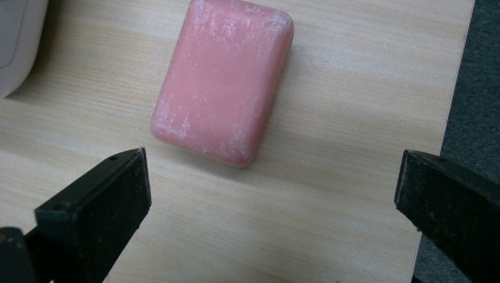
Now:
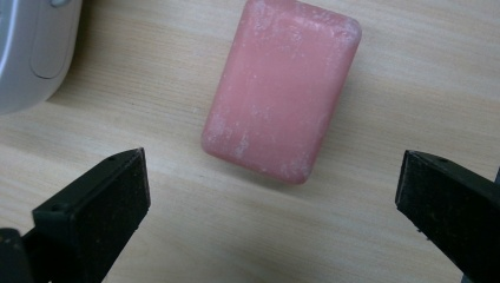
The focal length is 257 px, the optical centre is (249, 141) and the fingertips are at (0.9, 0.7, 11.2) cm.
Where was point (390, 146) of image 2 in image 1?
[337, 132]
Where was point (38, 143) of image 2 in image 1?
[12, 140]
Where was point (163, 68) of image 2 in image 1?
[127, 69]
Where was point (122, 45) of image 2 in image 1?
[91, 49]
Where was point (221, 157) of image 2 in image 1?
[167, 141]
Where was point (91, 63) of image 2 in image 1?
[62, 65]
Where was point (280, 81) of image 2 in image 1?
[218, 68]
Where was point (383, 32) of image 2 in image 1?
[323, 28]
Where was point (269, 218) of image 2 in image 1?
[223, 206]
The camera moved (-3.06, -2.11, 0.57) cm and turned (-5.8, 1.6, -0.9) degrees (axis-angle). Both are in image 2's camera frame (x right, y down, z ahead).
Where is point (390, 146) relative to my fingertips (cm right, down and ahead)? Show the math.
In image 1: (337, 132)
Lens distortion: small
Corrected for the turn = (337, 132) rotated by (5.8, -1.6, 0.9) degrees = (330, 107)
Disparity in x = 330 - 390 = -60 px
Pixels from centre = 330 - 249 = 81 px
Depth = (focal length · move right - pixels from centre · move ahead) / disparity = (257 · (-3.06) - 81 · 0.57) / (-60) = (-786.42 - 46.17) / (-60) = -832.59 / (-60) = 13.9 cm
Right of the camera = (x - centre x) · depth / focal length = (390 - 249) · 13.9 / 257 = 7.6 cm
Down from the camera = (y - centre y) · depth / focal length = (146 - 141) · 13.9 / 257 = 0.3 cm
From the fingertips = (right, down, depth) - fingertips = (7.6, 0.3, 13.9) - (0.9, 0.7, 11.2) = (6.7, -0.4, 2.7) cm
If I closed now, would that point be between the fingertips? no
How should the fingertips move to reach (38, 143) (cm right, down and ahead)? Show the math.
In image 1: (12, 140)
Lens distortion: small
Corrected for the turn = (12, 140) rotated by (5.8, -1.6, 0.9) degrees = (-3, 110)
Disparity in x = -3 - 38 = -41 px
Pixels from centre = -3 - 249 = -252 px
Depth = (focal length · move right - pixels from centre · move ahead) / disparity = (257 · (-3.06) - (-252) · 0.57) / (-41) = (-786.42 - (-143.64)) / (-41) = -642.78 / (-41) = 15.7 cm
Right of the camera = (x - centre x) · depth / focal length = (38 - 249) · 15.7 / 257 = -12.9 cm
Down from the camera = (y - centre y) · depth / focal length = (143 - 141) · 15.7 / 257 = 0.1 cm
From the fingertips = (right, down, depth) - fingertips = (-12.9, 0.1, 15.7) - (0.9, 0.7, 11.2) = (-13.8, -0.6, 4.5) cm
If I closed now, would that point be between the fingertips? no
